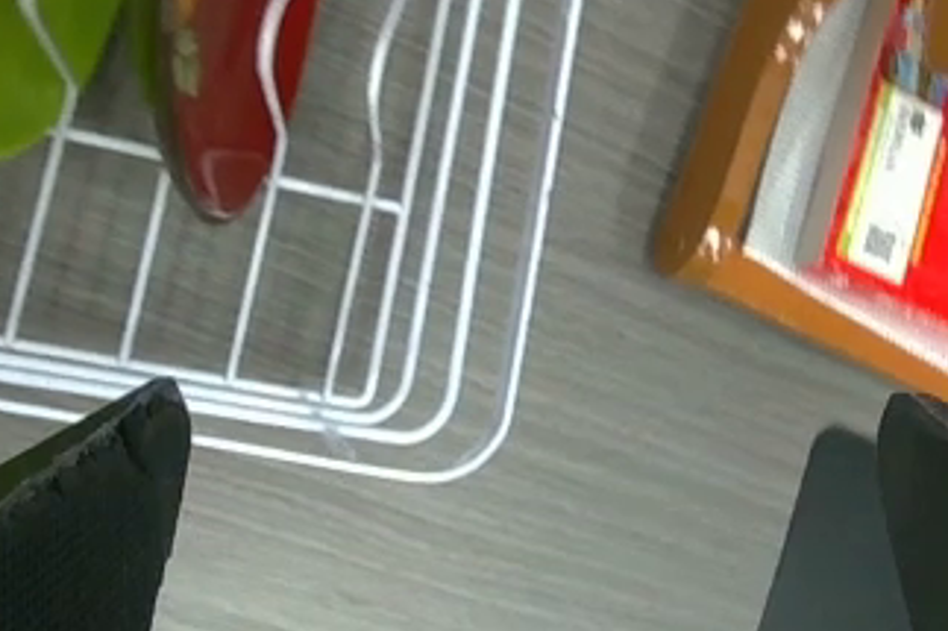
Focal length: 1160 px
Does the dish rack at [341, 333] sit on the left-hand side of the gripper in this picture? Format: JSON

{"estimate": true}

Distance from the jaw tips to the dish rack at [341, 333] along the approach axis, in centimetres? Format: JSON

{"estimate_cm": 13.9}

